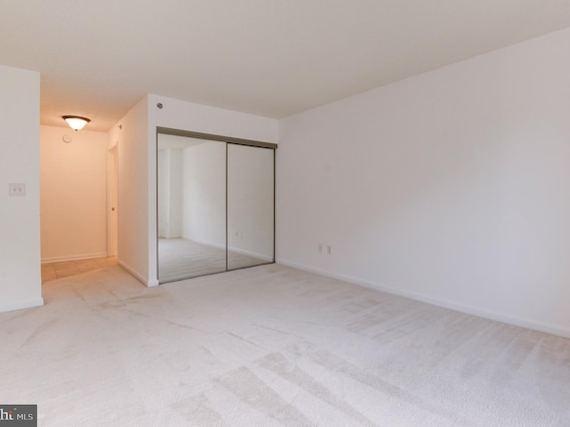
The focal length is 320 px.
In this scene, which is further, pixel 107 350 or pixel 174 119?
pixel 174 119

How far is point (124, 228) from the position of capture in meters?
5.01

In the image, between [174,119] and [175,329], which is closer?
[175,329]

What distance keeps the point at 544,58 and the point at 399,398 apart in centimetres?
298

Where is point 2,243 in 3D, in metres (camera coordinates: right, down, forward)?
(-2.86, 0.30, 3.23)

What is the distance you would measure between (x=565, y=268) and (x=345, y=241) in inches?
92.1

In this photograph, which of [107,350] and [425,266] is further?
[425,266]

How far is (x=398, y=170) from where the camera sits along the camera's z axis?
375cm

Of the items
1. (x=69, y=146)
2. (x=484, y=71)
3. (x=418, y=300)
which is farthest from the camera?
(x=69, y=146)

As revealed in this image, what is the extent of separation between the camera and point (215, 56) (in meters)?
3.03

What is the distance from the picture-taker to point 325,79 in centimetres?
362

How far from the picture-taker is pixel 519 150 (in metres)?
2.82

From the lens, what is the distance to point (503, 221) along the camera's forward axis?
2923mm

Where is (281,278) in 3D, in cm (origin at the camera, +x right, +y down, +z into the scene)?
(-5, 93, 456)

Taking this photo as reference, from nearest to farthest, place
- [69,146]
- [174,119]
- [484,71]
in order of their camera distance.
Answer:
1. [484,71]
2. [174,119]
3. [69,146]

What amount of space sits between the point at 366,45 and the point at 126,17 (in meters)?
1.96

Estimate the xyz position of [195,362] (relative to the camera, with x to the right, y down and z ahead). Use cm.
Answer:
(-62, 104, 221)

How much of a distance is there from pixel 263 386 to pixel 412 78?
3439 millimetres

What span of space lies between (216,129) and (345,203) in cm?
220

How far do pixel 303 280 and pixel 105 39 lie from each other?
3.48m

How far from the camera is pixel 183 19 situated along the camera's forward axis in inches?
94.5

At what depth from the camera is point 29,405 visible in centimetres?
175

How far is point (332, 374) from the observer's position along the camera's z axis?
2060 mm
